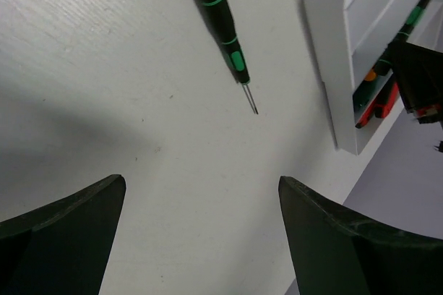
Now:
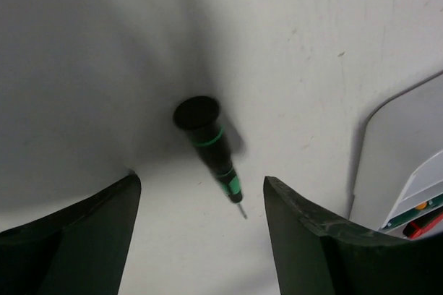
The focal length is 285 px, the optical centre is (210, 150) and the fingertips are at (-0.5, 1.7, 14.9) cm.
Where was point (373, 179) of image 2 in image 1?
[326, 46]
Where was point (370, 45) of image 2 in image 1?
out of view
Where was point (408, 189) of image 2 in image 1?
[350, 36]
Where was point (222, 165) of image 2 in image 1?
[225, 32]
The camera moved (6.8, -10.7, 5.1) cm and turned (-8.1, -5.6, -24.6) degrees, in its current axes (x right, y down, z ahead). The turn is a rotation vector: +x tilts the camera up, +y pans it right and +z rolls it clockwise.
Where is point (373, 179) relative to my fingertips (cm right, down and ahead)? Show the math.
In image 1: (326, 46)
Lens distortion: small
Corrected for the turn = (326, 46) rotated by (8.1, 5.6, 24.6) degrees = (413, 64)
Disparity in y = 64 - 179 = -115 px
Pixels from centre = 64 - 150 = -86 px
Depth = (focal length × move down - pixels from centre × move ahead) / disparity = (285 × (-10.7) - (-86) × 5.1) / (-115) = (-3049.5 - (-438.6)) / (-115) = -2610.9 / (-115) = 22.7 cm
Right of the camera = (x - centre x) × depth / focal length = (373 - 210) × 22.7 / 285 = 13.0 cm
Down from the camera = (y - centre y) × depth / focal length = (179 - 150) × 22.7 / 285 = 2.3 cm
Offset = (right, down, depth) - fingertips = (13.0, 2.3, 22.7) - (-0.5, 1.7, 14.9) = (13.5, 0.6, 7.8) cm
Between the fingers? no
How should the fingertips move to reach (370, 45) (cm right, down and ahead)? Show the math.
In image 1: out of view, so can't triangulate
Depth ≈ 13.5 cm
Right of the camera = (x - centre x) × depth / focal length = (370 - 210) × 13.5 / 285 = 7.6 cm
Down from the camera = (y - centre y) × depth / focal length = (45 - 150) × 13.5 / 285 = -5.0 cm
Offset = (right, down, depth) - fingertips = (7.6, -5.0, 13.5) - (-0.5, 1.7, 14.9) = (8.1, -6.7, -1.4) cm
Between the fingers? no
